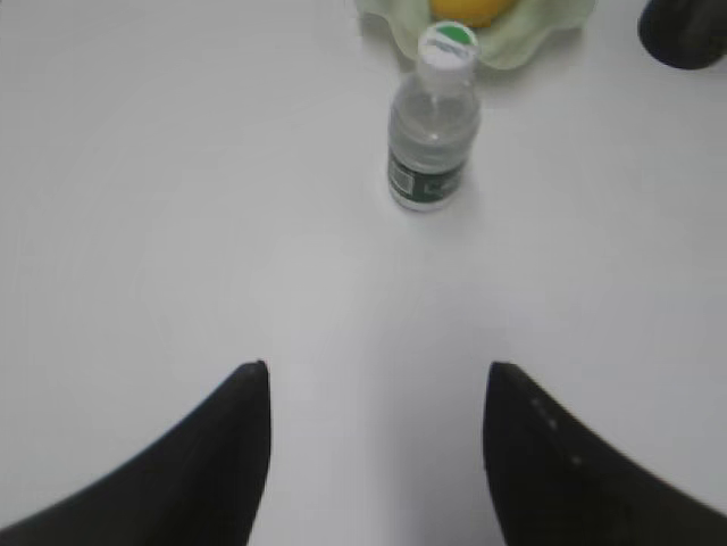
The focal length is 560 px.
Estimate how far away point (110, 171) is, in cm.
47.0
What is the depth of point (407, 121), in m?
0.339
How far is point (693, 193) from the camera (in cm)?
43.6
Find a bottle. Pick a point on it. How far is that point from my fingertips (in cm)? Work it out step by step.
Where the fingertips would meet: pixel (376, 417), depth ≈ 12.0 cm
Bottle: pixel (435, 108), depth ≈ 33.0 cm
Forward = object depth - fingertip depth = 33.0 - 12.0 = 21.0 cm
Right of the fingertips ≈ 4.0 cm
Down from the fingertips ≈ -12.0 cm
Straight-line distance = √(forward² + right² + down²) = √(21.0² + 4.0² + (-12.0)²) = 24.5 cm
